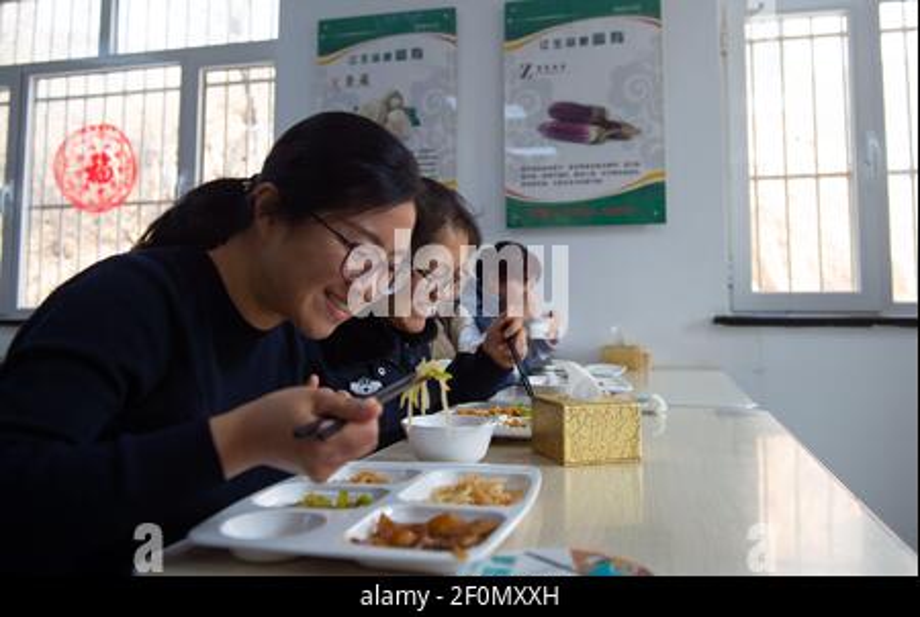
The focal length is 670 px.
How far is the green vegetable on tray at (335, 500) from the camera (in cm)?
74.9
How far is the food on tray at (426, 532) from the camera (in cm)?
63.5
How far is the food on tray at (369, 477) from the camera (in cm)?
85.5
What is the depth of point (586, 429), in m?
1.00
